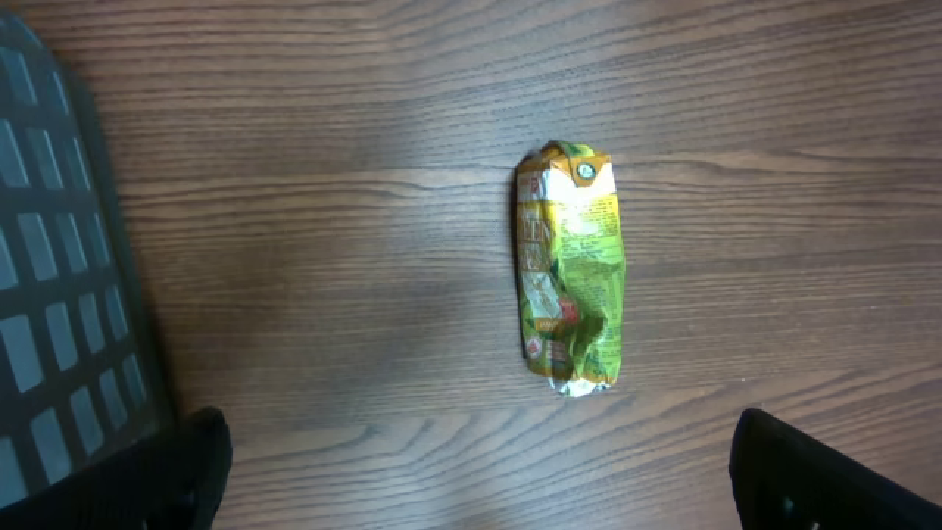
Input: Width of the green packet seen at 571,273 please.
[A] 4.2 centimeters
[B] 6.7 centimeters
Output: [B] 6.7 centimeters
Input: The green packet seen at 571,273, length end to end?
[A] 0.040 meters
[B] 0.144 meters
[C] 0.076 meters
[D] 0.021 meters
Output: [B] 0.144 meters
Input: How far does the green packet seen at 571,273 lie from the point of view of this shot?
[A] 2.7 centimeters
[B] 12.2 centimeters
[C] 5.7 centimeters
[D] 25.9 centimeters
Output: [D] 25.9 centimeters
